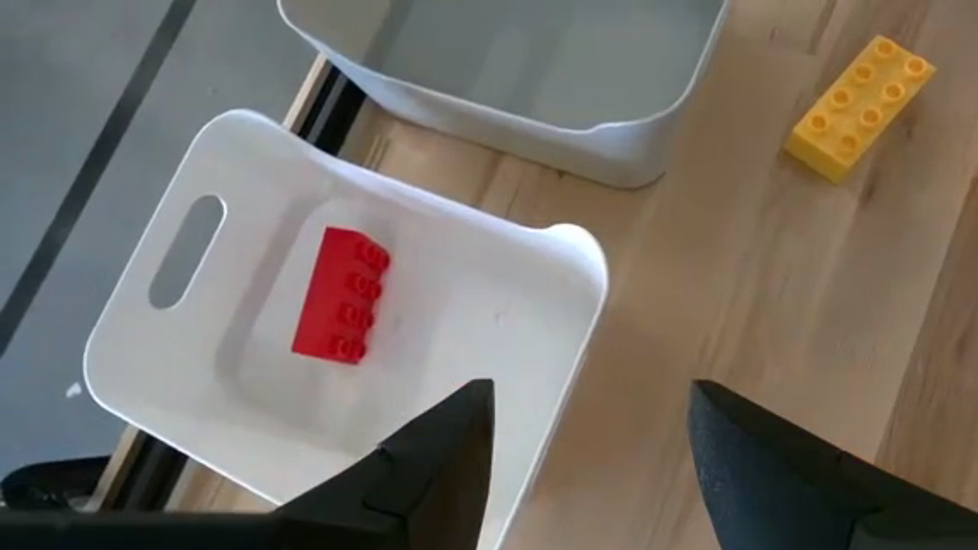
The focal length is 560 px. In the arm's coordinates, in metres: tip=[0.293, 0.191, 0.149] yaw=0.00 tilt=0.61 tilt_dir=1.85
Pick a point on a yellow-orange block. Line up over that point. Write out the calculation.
Yellow-orange block: pixel (837, 134)
Spot straight below the gripper: (637, 428)
Error right in the picture ≈ 0.097 m
Error up in the picture ≈ 0.132 m
Picture right, in the arm's axes = (cos(yaw), sin(yaw)) = (cos(0.00), sin(0.00)) = (1.000, 0.000)
Picture up, in the arm's axes = (-sin(yaw), cos(yaw)) = (0.000, 1.000)
Move = error right × picture right + error up × picture up = 0.097 × (1.000, 0.000) + 0.132 × (0.000, 1.000) = (0.097, 0.132) m
New position = tip + move = (0.293, 0.191) + (0.097, 0.132) = (0.390, 0.323) m
Length of the move = √(0.097² + 0.132²) = 0.164 m
Lined up before the move (within 0.02 m)? 0.164 ≥ 0.02, so no
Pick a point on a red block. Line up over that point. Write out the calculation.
Red block: pixel (354, 258)
Spot straight below the gripper: (637, 428)
Error right in the picture ≈ -0.132 m
Error up in the picture ≈ 0.081 m
Picture right, in the arm's axes = (cos(yaw), sin(yaw)) = (cos(0.00), sin(0.00)) = (1.000, 0.000)
Picture up, in the arm's axes = (-sin(yaw), cos(yaw)) = (0.000, 1.000)
Move = error right × picture right + error up × picture up = -0.132 × (1.000, 0.000) + 0.081 × (0.000, 1.000) = (-0.132, 0.081) m
New position = tip + move = (0.293, 0.191) + (-0.132, 0.081) = (0.161, 0.272) m
Length of the move = √((-0.132)² + 0.081²) = 0.155 m
Lined up before the move (within 0.02 m)? 0.155 ≥ 0.02, so no
